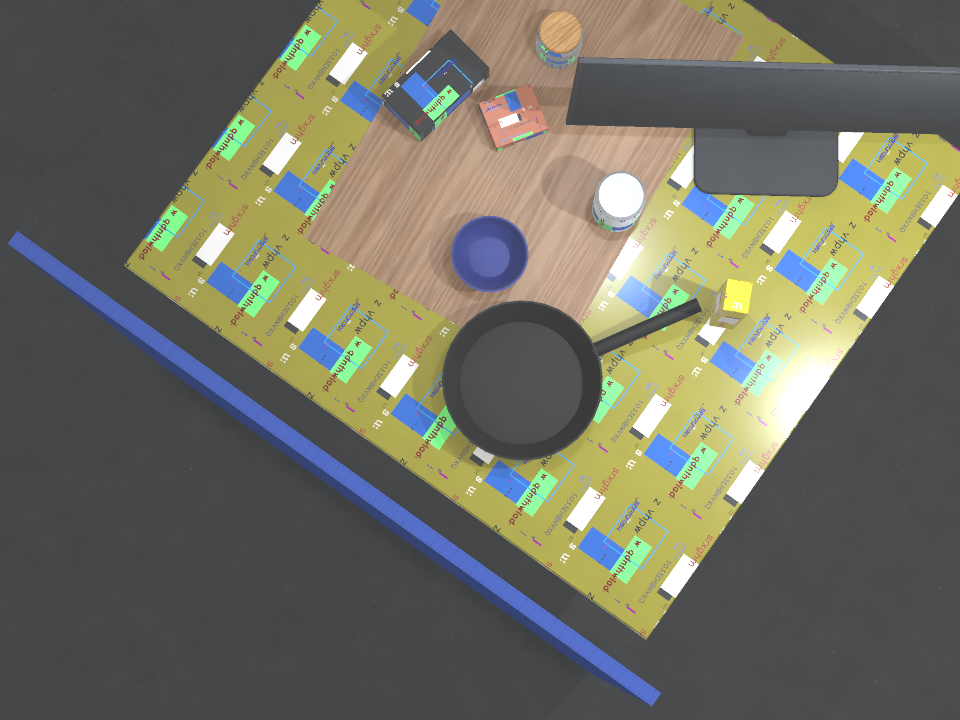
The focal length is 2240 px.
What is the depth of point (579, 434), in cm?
333.5
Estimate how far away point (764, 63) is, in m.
2.95
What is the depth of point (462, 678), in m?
4.22
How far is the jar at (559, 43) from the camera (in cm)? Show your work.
True size ≈ 8.8 cm
Opposite edges: (559, 11), (559, 67)
Apparent size = 67 - 11 = 56 px
Distance from the camera = focal length * true size / apparent size = 2240 * 8.8 / 56 = 352.0 cm
